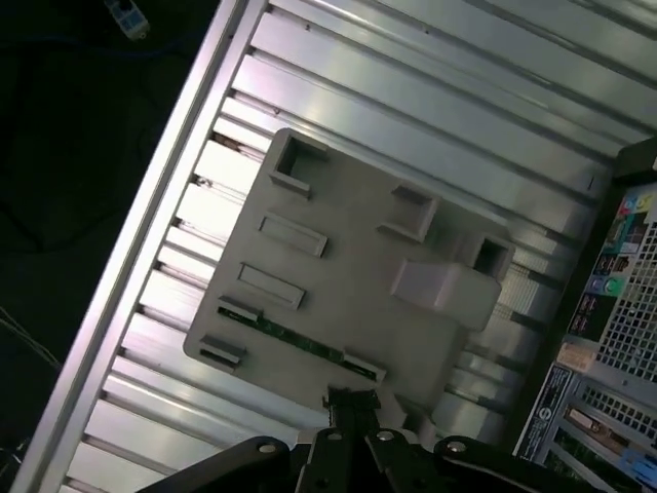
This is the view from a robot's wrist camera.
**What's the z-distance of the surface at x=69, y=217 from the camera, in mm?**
1130 millimetres.

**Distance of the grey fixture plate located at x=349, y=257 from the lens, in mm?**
The camera is 340 millimetres from the grey fixture plate located at x=349, y=257.

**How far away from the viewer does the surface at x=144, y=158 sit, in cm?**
Roughly 113.3 centimetres.

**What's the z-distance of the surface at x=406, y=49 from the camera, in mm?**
That's 348 millimetres.

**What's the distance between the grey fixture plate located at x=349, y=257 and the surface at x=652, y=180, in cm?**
Straight line: 24.2 centimetres.

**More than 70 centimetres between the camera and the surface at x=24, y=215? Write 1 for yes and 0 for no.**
1

